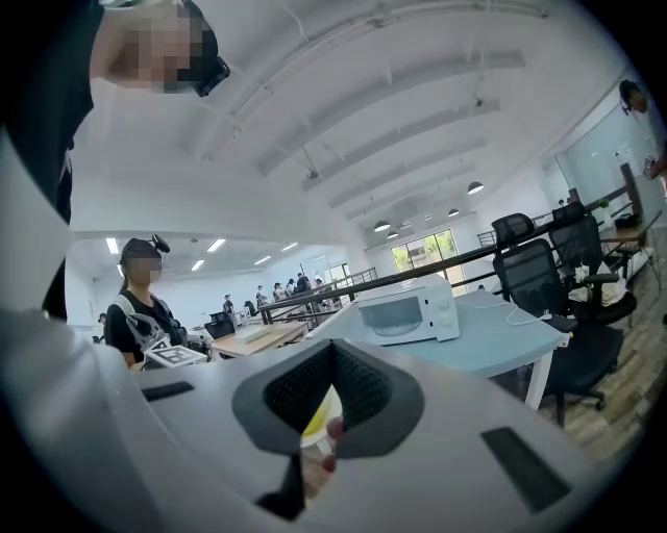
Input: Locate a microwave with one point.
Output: (410, 309)
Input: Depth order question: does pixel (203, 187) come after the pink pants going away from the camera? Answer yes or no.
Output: Pink pants not found
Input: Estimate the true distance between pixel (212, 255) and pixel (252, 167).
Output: 4.02 m
